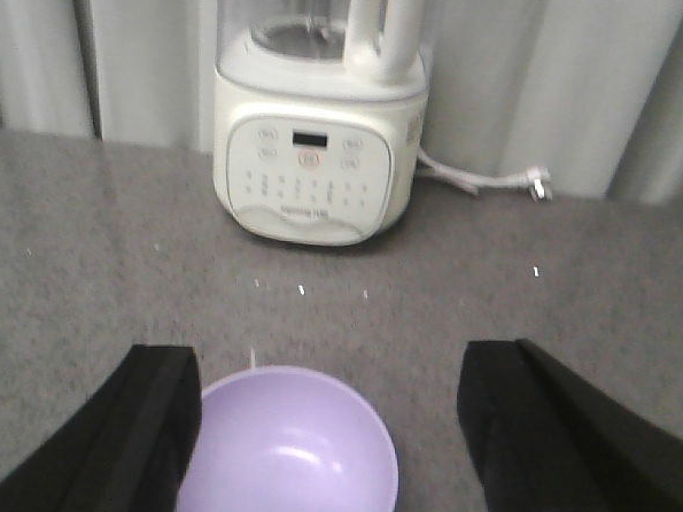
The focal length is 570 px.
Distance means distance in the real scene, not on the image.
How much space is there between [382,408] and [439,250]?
0.211 m

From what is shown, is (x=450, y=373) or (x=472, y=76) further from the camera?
(x=472, y=76)

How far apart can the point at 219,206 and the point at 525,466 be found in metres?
0.570

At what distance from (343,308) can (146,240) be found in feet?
0.693

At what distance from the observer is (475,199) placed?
0.679 meters

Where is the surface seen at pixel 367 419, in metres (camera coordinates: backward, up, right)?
(-0.357, -0.101, 0.016)

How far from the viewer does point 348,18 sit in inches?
19.32

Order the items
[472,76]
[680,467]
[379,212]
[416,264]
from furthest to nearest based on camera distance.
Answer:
[472,76] > [416,264] > [379,212] > [680,467]

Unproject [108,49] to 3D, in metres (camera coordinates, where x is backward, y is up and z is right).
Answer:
(-0.640, 0.235, -0.265)

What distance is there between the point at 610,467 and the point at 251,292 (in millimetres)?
457

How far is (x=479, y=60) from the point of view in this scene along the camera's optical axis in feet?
2.052

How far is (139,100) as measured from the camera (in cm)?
68.0

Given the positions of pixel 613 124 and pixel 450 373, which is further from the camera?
pixel 613 124

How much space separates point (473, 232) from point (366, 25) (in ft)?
0.824

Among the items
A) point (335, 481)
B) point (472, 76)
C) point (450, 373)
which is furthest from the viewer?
point (472, 76)

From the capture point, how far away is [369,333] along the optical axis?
0.491 meters

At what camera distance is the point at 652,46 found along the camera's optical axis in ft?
1.967

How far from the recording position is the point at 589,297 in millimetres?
556

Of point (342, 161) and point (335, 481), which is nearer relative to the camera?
point (335, 481)

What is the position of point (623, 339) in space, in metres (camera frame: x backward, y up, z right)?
(-0.515, -0.073, 0.249)

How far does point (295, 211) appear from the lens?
529 millimetres

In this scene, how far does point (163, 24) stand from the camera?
0.634m

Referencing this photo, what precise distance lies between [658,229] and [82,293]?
0.615m
